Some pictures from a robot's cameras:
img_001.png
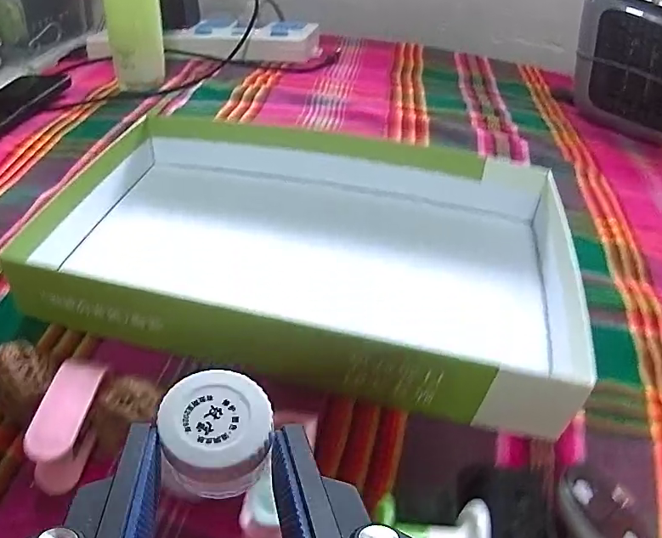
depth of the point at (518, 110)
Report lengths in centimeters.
43.8 cm
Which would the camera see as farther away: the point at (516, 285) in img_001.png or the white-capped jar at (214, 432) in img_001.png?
The point at (516, 285) in img_001.png
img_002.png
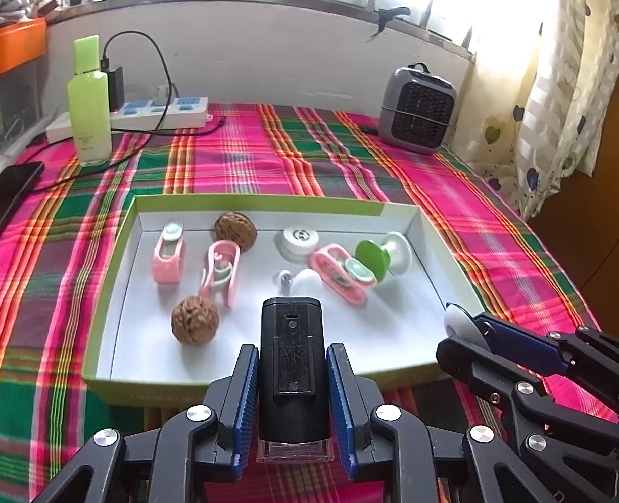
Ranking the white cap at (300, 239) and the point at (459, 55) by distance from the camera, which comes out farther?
The point at (459, 55)
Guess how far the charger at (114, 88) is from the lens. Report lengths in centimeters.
33.3 cm
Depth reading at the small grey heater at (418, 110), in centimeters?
42.5 cm
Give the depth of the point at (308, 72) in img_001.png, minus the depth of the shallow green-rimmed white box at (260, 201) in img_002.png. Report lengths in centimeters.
23.9 cm
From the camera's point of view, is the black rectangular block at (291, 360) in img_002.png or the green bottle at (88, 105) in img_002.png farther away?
The green bottle
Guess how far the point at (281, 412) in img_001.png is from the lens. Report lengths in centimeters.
18.8 cm
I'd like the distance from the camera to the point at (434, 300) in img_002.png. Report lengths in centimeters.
23.5 cm
